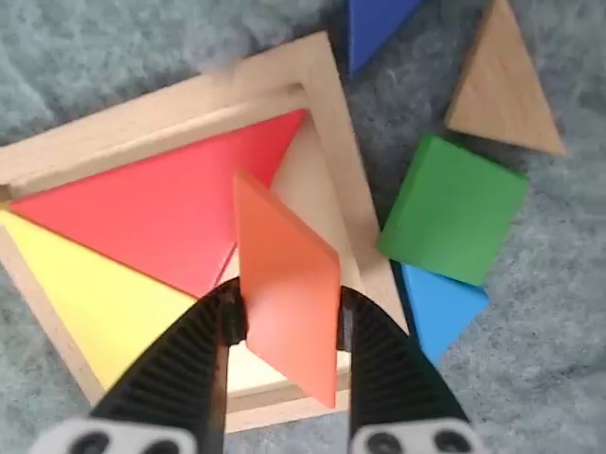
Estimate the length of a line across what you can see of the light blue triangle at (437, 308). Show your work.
Real span ~ 2.7 cm
Edges: (403, 280), (462, 329)
Apparent span = sqrt((462 - 403)**2 + (329 - 280)**2) = 77 px
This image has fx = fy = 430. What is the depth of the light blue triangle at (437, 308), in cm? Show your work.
Distance from the camera = focal length * real span / apparent span = 430 * 2.7 / 77 = 15.1 cm
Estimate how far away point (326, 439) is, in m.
0.188
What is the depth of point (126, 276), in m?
0.148
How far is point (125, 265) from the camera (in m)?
0.146
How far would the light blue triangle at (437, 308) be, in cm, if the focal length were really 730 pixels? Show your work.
Distance from the camera = focal length * real span / apparent span = 730 * 2.7 / 77 = 25.6 cm
